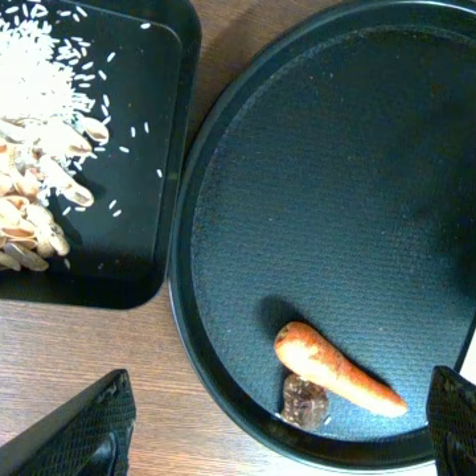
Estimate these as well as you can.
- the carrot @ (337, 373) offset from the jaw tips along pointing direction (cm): 17.7
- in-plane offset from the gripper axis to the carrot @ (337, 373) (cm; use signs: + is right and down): (3.9, 16.2)
